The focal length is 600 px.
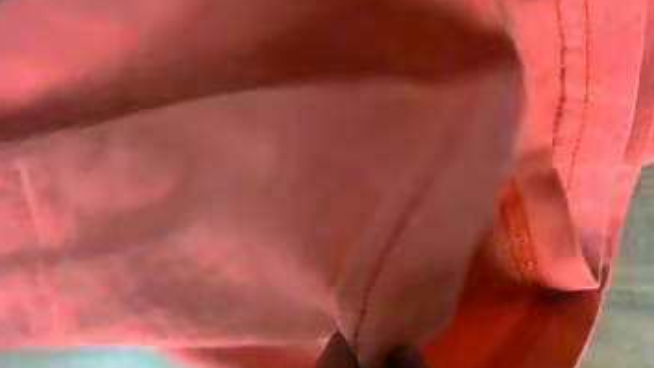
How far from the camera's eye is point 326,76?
0.19m

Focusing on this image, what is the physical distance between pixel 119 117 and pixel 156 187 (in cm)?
3.0

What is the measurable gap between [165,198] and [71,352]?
0.14m

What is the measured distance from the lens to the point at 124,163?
23.4cm

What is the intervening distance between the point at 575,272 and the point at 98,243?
0.18 m

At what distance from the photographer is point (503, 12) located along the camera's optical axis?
6.32 inches

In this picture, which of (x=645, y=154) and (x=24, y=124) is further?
(x=24, y=124)

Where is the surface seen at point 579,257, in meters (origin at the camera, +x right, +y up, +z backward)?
(0.076, -0.022, -0.177)

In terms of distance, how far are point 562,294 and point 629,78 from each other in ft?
0.23

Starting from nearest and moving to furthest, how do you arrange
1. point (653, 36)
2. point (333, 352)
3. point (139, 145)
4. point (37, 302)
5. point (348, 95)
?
point (333, 352), point (653, 36), point (348, 95), point (139, 145), point (37, 302)

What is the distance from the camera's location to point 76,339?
27.7 cm

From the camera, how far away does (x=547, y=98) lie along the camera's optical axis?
0.16 m

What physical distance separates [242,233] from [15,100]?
0.11m

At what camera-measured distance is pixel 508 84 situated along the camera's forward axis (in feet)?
0.55

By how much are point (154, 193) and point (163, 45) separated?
0.06m

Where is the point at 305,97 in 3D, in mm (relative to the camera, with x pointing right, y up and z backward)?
(-7, 29, -198)

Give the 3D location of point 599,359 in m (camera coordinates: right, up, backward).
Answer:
(0.092, -0.059, -0.200)

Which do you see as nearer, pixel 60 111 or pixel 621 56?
pixel 621 56

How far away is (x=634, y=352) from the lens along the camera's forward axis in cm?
19.3

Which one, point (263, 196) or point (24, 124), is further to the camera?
point (24, 124)

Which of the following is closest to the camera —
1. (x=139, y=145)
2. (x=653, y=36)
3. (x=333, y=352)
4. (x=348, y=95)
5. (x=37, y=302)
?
(x=333, y=352)

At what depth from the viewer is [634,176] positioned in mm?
170

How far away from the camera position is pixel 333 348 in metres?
0.09
